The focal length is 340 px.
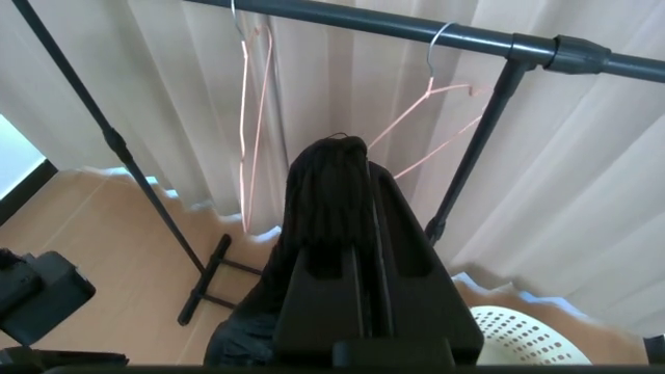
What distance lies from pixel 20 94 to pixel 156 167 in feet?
1.75

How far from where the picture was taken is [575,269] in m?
1.19

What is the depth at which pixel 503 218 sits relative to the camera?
1074 mm

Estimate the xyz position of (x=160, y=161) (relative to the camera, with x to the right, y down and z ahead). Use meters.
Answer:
(-0.687, -0.101, 1.346)

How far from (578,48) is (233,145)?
38.62 inches

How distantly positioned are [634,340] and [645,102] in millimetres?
1217

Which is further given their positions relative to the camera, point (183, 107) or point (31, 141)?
point (31, 141)

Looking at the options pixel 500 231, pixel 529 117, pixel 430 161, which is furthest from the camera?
pixel 500 231

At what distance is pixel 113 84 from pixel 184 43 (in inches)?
14.61

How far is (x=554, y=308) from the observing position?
142.0 cm

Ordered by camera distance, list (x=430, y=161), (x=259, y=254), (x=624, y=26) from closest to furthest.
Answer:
1. (x=624, y=26)
2. (x=430, y=161)
3. (x=259, y=254)

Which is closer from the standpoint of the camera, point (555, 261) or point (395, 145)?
point (395, 145)

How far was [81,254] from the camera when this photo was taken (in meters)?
1.55

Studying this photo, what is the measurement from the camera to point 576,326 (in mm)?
1379

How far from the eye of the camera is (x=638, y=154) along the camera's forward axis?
75.1 cm

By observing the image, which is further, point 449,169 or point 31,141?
point 31,141

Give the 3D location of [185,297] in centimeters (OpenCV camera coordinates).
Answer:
(-62.2, 47.2, 142.3)

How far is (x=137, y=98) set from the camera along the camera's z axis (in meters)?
1.07

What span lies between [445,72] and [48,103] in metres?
1.43

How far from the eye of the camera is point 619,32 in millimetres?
571

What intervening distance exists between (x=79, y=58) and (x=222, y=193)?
0.67 meters

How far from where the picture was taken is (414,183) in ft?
3.32

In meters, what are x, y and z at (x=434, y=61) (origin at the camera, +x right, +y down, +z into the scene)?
(0.213, -0.259, 0.696)
